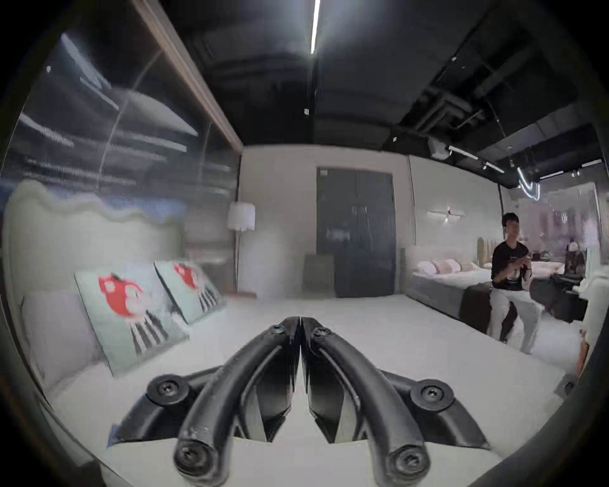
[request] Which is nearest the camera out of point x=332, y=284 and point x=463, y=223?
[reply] Looks like point x=332, y=284.
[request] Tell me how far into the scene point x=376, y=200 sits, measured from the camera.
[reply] I'd estimate 300 centimeters.
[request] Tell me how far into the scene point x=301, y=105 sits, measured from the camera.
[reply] That's 292 centimeters.
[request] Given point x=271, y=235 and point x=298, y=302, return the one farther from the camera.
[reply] Point x=271, y=235 sits farther back.
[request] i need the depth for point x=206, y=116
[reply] Depth: 164 centimeters.
